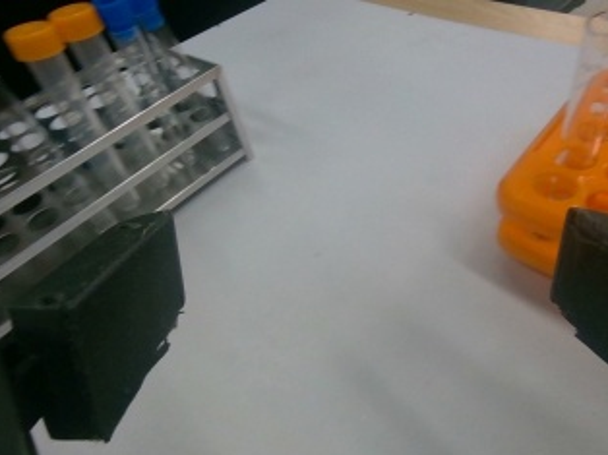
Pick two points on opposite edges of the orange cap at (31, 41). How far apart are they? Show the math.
True span ≈ 2.2 cm
Edges: (13, 51), (54, 31)
Span in pixels = √((54 - 13)² + (51 - 31)²) = 46 px
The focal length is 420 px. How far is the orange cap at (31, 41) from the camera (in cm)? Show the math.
Distance = focal length × true span / span in pixels = 420 × 2.2 / 46 = 20.1 cm
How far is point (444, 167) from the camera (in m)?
0.274
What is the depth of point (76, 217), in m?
0.236
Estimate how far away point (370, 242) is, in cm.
24.2
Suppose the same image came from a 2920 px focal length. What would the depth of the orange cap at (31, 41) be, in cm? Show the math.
Distance = focal length × true span / span in pixels = 2920 × 2.2 / 46 = 139.7 cm
